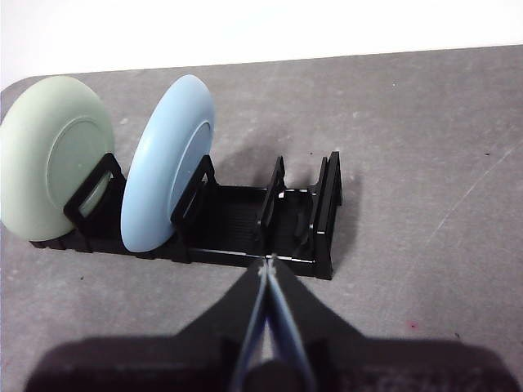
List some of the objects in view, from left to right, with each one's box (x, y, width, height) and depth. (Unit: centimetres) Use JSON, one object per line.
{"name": "light green plate", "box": [0, 76, 114, 165], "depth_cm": 39.3}
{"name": "black dish rack", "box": [31, 152, 311, 127], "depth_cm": 46.7}
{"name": "light blue plate", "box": [121, 75, 93, 177], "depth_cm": 33.3}

